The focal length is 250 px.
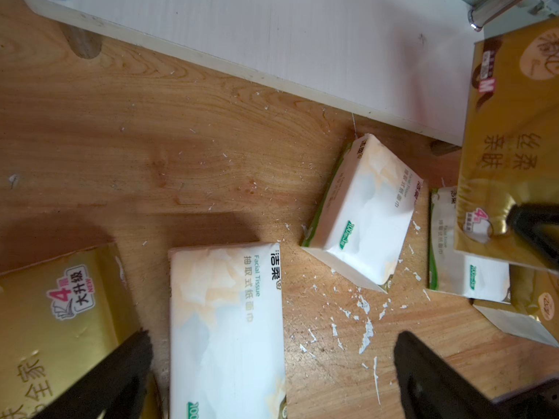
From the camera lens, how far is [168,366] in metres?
0.211

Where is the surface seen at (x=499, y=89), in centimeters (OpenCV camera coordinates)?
(18.0, -9.2, 20.7)

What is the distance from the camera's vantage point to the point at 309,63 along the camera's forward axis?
0.227 m

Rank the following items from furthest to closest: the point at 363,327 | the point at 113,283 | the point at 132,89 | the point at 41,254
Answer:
the point at 363,327 → the point at 132,89 → the point at 41,254 → the point at 113,283

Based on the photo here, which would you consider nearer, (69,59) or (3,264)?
(3,264)

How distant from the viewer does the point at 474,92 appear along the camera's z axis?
22.0cm

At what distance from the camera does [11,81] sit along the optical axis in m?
0.184

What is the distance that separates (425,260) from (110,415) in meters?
0.376

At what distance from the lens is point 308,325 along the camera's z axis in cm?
26.9

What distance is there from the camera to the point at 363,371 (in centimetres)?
29.3

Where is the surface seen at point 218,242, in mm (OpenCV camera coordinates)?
(-60, 30, 239)

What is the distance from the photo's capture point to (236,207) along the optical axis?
0.820 feet

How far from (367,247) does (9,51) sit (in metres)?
0.345

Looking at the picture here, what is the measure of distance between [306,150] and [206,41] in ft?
0.490

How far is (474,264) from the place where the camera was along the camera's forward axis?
1.019ft

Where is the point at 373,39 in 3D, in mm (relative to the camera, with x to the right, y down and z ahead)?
(101, -172, 265)

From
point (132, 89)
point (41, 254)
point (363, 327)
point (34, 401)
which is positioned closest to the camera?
point (34, 401)

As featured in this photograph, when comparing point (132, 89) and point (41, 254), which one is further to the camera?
point (132, 89)

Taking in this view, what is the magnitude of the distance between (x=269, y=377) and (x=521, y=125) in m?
0.265

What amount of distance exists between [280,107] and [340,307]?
0.227 meters

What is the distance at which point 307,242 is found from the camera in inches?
10.42

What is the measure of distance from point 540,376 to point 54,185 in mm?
714

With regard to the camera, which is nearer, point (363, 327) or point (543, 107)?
point (543, 107)
